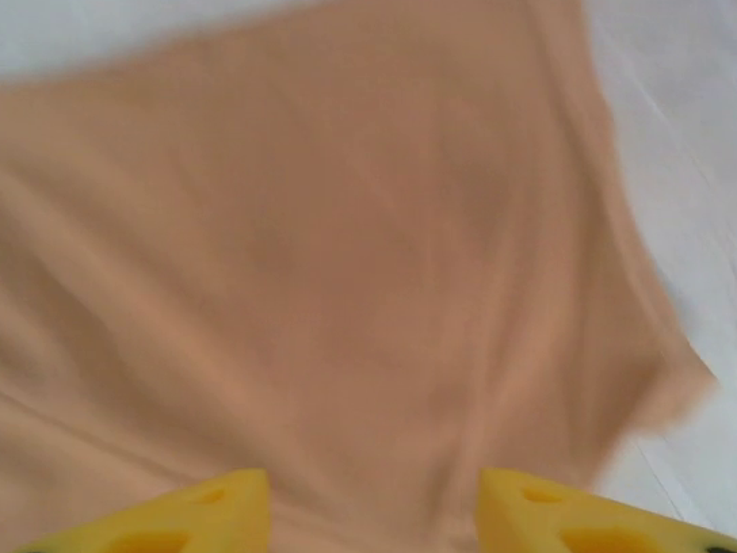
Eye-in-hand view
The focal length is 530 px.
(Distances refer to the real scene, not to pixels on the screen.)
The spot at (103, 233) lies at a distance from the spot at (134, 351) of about 0.028 m.
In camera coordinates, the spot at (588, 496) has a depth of 0.075 m.
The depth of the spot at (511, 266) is 0.144 m.
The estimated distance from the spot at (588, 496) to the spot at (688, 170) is 0.120 m.
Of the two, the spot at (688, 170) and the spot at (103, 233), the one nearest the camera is the spot at (103, 233).
